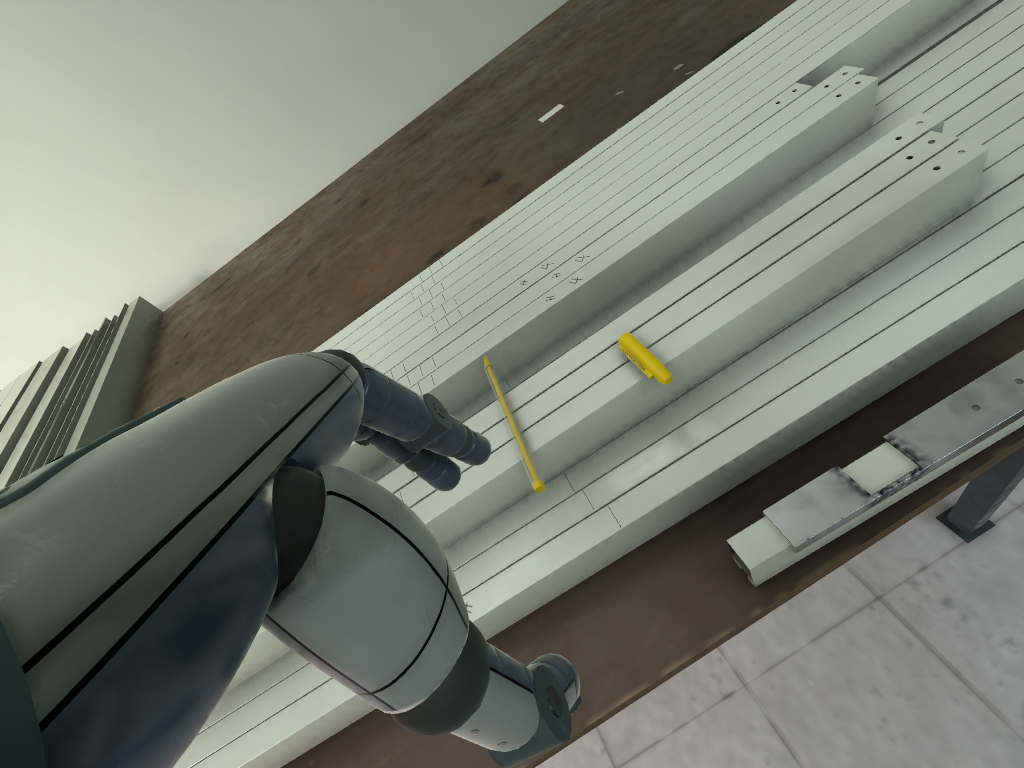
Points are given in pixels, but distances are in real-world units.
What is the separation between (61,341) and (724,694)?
6.183ft

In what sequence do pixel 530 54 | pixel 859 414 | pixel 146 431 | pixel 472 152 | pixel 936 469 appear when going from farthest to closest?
pixel 530 54, pixel 472 152, pixel 859 414, pixel 936 469, pixel 146 431

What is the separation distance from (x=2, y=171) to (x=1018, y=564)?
2231 millimetres

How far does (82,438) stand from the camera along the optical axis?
762mm

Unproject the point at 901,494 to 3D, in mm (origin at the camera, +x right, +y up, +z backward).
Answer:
(223, -63, -263)

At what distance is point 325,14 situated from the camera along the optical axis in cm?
110.0

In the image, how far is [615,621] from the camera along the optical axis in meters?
0.30

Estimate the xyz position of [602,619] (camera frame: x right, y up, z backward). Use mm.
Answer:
(60, -157, -306)

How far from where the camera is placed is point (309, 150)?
4.110 feet

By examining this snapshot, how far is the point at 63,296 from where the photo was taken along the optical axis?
123.8 centimetres

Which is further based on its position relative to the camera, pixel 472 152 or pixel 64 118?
pixel 64 118

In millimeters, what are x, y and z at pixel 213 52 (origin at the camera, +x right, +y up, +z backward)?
(-693, 769, -1065)

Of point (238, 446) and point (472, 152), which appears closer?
point (238, 446)

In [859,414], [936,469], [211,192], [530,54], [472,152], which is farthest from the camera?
[211,192]

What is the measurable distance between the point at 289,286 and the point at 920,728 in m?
1.35

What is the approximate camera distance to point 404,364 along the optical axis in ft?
1.42

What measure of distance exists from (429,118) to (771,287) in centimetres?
102.3

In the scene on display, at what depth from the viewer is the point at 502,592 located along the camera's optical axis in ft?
1.00

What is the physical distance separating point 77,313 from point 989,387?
1.80 meters

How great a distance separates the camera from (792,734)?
82.7 cm

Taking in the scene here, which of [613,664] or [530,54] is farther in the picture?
[530,54]

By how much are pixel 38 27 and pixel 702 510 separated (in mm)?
1512

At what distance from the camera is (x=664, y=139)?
1.464 ft
